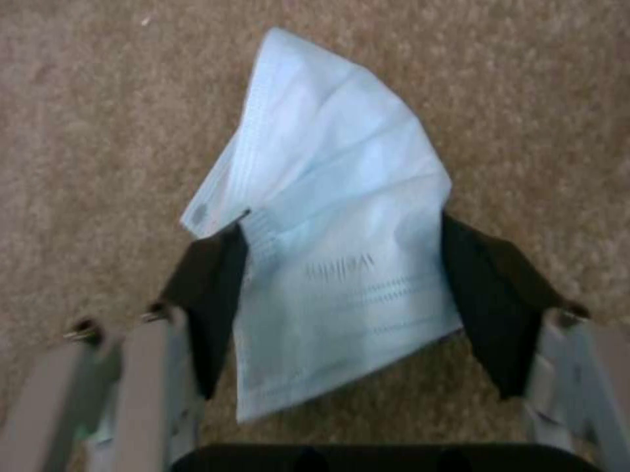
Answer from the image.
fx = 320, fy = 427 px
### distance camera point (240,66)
Roughly 17.2 cm.

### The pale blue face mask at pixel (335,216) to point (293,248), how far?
Roughly 1.9 cm.

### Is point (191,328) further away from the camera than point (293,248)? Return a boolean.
False

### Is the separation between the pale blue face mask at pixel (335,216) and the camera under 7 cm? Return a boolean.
False

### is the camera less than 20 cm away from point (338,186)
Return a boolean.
True

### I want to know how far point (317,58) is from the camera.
Roughly 13.2 cm.

